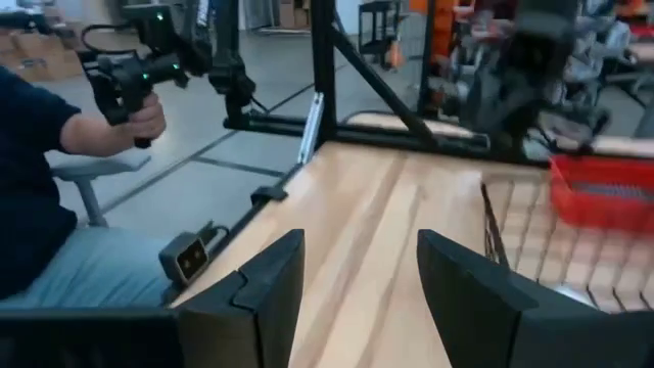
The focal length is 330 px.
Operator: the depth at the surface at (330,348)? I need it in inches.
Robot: 12.8
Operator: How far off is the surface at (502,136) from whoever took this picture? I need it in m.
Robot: 0.349
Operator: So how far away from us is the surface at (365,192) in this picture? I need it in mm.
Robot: 559
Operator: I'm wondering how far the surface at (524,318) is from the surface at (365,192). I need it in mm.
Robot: 503
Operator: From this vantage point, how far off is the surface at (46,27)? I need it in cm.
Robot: 425.6
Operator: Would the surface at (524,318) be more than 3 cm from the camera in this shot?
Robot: yes
